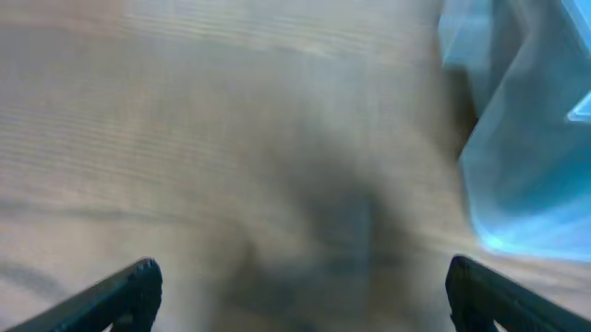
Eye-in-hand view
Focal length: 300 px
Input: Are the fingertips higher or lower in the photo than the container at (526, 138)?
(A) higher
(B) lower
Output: B
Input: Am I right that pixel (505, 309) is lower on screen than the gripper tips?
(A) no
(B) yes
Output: B
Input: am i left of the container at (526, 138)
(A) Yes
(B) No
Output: A
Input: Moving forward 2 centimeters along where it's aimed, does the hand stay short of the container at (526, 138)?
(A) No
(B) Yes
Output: B
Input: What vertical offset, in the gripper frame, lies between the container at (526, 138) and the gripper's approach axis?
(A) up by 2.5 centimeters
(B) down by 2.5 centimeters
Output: A
